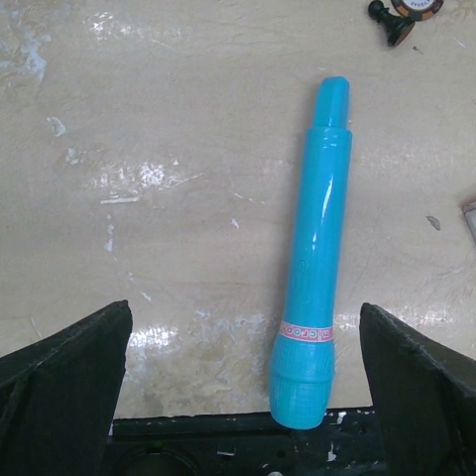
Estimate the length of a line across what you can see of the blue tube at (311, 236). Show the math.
Actual size ≈ 23.1 cm
Endpoints: (297, 429), (324, 80)
Size in pixels = √((324 − 297)² + (429 − 80)²) = 350 px
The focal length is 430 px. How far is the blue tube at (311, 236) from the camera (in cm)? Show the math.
Distance from the camera = focal length × actual size / size in pixels = 430 × 23.1 / 350 = 28.4 cm
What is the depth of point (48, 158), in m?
0.290
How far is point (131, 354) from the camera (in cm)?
30.9
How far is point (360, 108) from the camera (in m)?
0.304
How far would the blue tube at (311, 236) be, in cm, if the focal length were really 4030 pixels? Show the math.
Distance from the camera = focal length × actual size / size in pixels = 4030 × 23.1 / 350 = 266.0 cm
